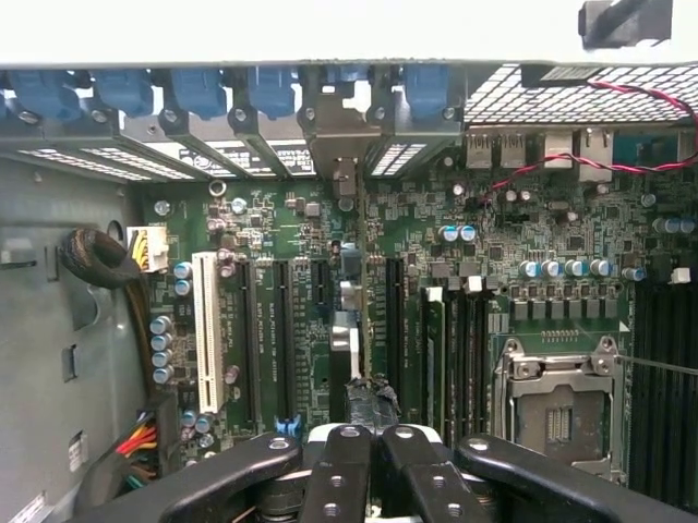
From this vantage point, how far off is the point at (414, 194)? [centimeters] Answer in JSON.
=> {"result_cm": 23.7}
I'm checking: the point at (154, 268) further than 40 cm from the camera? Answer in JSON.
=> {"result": false}
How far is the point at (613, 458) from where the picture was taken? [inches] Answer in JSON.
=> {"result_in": 9.8}
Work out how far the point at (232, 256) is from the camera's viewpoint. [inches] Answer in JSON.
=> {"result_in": 9.2}
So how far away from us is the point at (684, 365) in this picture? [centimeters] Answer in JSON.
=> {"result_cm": 24.7}
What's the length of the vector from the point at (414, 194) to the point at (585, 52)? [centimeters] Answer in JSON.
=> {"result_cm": 15.0}
